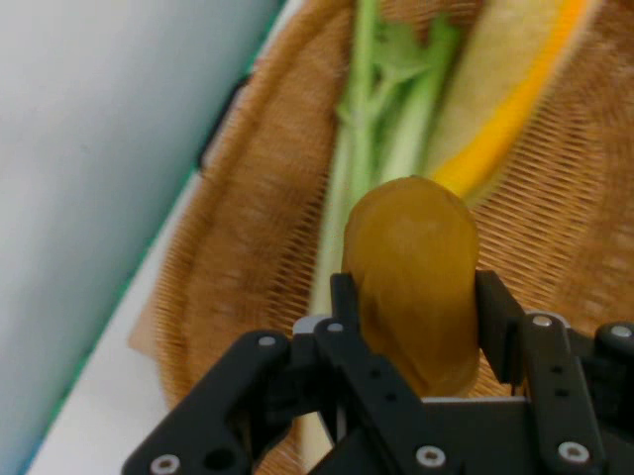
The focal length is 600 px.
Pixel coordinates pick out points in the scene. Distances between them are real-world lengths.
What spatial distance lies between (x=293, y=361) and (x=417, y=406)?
0.142ft

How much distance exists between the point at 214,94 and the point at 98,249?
0.209m

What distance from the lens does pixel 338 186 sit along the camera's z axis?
377 millimetres

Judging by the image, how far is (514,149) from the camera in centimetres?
39.2

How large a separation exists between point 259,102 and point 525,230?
0.187 metres

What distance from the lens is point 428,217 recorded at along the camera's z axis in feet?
0.606

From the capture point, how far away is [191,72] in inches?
24.30

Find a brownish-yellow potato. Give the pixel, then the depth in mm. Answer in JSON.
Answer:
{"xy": [414, 287], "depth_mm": 177}

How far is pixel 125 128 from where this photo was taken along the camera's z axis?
0.574 m

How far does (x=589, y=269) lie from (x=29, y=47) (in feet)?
1.397

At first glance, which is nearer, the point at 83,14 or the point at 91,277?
the point at 83,14

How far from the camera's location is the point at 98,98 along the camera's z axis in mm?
530

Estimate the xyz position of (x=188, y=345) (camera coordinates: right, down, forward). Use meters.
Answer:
(-0.078, 0.067, 0.366)

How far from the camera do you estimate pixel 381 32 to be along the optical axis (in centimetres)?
37.4

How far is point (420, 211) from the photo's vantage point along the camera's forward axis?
0.186 meters

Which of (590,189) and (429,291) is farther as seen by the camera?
(590,189)

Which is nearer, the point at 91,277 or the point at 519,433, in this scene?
the point at 519,433

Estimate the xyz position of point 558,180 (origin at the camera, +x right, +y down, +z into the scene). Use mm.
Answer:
(154, -36, 386)
